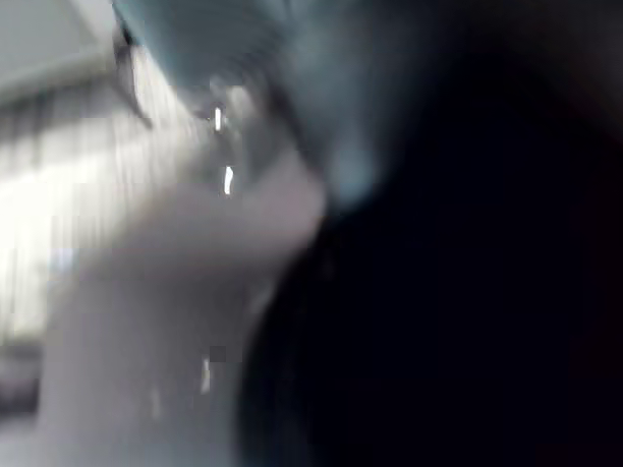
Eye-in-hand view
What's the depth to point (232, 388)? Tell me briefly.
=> Estimated at 3.6 in.
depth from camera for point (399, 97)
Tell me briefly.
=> I'd estimate 7.0 in.
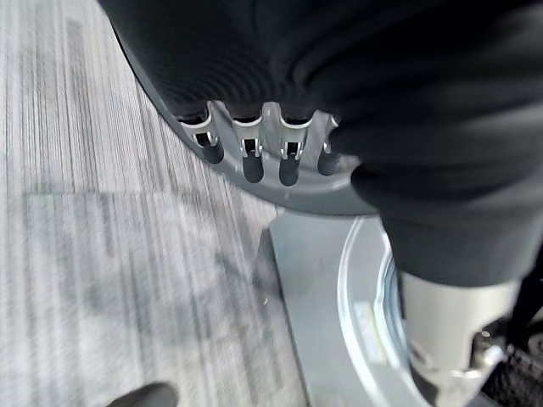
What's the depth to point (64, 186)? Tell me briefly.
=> Estimated at 17.8 in.
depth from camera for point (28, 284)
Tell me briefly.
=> I'd estimate 15.3 in.
